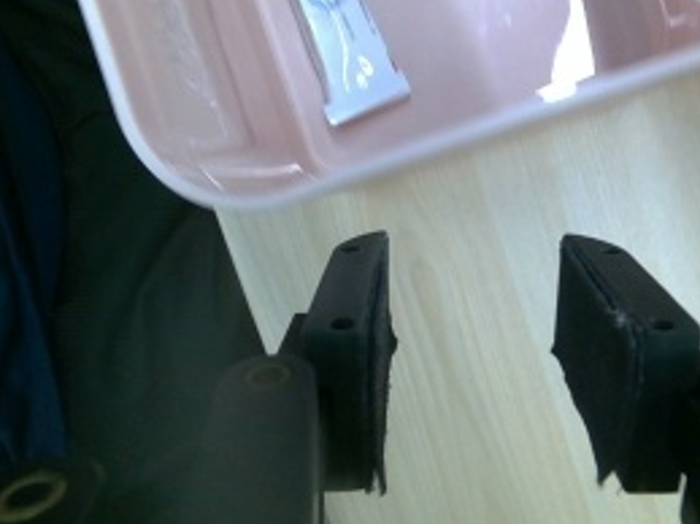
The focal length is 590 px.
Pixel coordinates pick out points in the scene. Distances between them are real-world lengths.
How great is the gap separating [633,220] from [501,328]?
6.9 centimetres

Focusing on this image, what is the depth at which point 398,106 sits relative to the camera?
238 millimetres

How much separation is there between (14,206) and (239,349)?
13.0 cm

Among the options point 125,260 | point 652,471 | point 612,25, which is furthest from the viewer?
point 125,260

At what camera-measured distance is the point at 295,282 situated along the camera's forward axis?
25.0 cm

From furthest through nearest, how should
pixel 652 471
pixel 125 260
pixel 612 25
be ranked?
pixel 125 260, pixel 612 25, pixel 652 471

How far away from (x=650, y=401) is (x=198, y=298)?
265 mm

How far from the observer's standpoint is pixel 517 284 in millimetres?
235

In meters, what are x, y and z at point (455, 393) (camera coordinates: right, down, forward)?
(0.045, 0.055, 0.245)

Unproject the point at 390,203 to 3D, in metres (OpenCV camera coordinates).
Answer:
(0.017, -0.024, 0.240)

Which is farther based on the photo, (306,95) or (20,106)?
(20,106)

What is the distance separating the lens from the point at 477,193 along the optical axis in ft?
0.765

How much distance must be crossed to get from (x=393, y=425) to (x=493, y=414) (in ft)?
0.140

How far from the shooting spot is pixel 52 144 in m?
0.323

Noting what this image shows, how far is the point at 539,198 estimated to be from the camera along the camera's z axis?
0.752ft

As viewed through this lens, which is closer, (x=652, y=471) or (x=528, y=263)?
(x=652, y=471)

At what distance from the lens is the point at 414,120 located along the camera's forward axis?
0.238 metres

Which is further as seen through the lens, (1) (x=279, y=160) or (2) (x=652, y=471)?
(1) (x=279, y=160)

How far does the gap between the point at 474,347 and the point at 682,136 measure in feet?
0.390

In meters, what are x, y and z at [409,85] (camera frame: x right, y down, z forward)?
(0.025, -0.072, 0.236)

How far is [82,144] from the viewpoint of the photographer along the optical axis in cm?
32.2

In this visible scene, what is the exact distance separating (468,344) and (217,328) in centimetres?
13.6

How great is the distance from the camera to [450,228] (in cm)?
23.7
